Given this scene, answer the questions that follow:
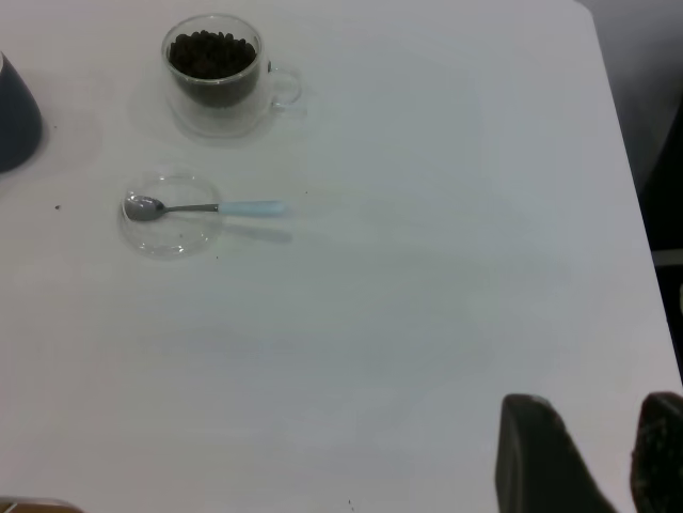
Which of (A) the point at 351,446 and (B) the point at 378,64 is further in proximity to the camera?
(B) the point at 378,64

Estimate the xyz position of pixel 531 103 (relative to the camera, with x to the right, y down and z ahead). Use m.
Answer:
(0.194, -0.158, 0.648)

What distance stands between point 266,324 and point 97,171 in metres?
0.218

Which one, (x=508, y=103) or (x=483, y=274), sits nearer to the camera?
(x=483, y=274)

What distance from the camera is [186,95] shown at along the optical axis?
1.893 feet

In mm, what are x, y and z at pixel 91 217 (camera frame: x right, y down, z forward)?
(-209, -38, 559)

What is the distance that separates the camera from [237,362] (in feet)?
1.622

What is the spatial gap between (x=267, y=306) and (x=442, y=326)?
0.141 m

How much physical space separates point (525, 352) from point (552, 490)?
17.14 inches

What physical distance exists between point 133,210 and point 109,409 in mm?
172

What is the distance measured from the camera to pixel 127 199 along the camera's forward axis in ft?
1.842

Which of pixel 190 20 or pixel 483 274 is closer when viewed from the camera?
pixel 483 274

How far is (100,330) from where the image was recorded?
50.4 centimetres

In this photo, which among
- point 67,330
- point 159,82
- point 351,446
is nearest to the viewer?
point 351,446

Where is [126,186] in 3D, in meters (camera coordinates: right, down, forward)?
(-0.185, -0.067, 0.578)

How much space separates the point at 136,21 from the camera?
0.691m

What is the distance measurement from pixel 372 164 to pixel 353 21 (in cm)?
19.6

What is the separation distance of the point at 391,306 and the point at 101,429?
0.234 metres

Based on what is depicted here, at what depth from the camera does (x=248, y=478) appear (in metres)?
0.451

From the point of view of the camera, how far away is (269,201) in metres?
0.574

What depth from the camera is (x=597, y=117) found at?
0.640m

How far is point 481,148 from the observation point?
616 mm

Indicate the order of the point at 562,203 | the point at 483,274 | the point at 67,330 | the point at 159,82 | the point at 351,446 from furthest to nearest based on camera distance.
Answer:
1. the point at 159,82
2. the point at 562,203
3. the point at 483,274
4. the point at 67,330
5. the point at 351,446
